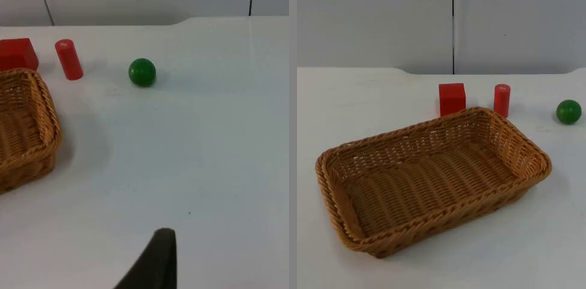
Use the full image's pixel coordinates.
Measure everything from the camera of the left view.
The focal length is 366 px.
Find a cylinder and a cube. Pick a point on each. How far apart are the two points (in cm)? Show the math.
Cylinder: pixel (69, 59), depth: about 59.0 cm
Cube: pixel (17, 53), depth: about 57.4 cm
Difference across the image: about 7.5 cm
Depth difference = 59.0 - 57.4 = 1.6 cm
Total distance = sqrt(difference across the image^2 + depth difference^2) = sqrt(7.5^2 + 1.6^2) = 7.7 cm
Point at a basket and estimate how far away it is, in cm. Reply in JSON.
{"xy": [24, 126], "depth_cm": 51.4}
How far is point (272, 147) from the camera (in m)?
0.51
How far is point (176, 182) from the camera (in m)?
0.47
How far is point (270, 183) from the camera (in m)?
0.47
